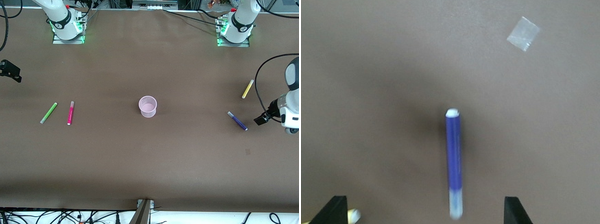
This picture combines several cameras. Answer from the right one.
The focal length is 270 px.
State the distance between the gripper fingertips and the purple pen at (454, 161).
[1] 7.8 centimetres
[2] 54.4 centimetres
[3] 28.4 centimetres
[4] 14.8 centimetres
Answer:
[4]
